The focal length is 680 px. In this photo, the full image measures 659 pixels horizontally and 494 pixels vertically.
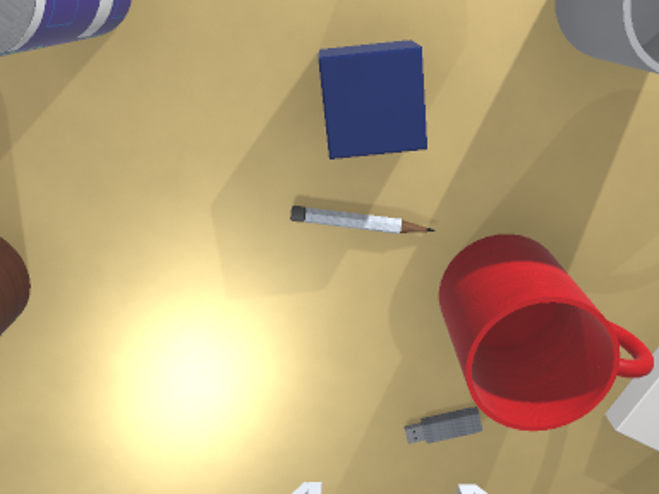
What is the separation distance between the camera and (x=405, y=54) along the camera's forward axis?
12.74 inches

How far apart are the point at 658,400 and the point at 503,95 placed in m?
0.221

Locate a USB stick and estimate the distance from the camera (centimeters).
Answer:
[445,426], 44.6 centimeters

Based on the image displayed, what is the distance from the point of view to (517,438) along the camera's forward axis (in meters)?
0.461

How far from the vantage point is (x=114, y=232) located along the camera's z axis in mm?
408

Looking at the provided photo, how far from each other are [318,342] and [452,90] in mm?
176

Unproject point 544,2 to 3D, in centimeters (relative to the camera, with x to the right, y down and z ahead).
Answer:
(11.5, -13.1, 36.2)

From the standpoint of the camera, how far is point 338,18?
36.5cm

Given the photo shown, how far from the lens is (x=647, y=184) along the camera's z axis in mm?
397

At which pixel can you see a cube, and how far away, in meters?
(373, 98), 0.331 meters

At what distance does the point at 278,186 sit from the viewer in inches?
15.66

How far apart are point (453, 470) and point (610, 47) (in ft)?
0.983

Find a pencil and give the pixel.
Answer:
(354, 220)

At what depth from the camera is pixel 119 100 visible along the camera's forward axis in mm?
381

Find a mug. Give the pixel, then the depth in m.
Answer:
(532, 343), 0.421 m

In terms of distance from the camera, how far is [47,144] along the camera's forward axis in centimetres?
38.9

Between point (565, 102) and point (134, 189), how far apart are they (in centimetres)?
25.2

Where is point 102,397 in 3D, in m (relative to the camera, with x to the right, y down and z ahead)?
(-0.150, 0.099, 0.448)
